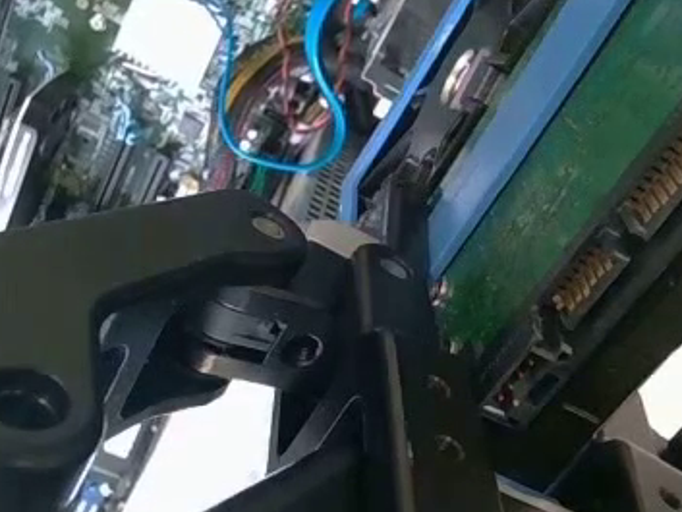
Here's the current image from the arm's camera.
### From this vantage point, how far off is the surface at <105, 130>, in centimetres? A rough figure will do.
approx. 43 cm

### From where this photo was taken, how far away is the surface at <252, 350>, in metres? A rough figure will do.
approx. 0.11 m

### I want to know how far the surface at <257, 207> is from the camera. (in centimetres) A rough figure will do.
approx. 12 cm

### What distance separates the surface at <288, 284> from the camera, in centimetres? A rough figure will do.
approx. 12 cm

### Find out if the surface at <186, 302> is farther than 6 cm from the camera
yes

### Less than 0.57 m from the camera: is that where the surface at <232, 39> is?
yes

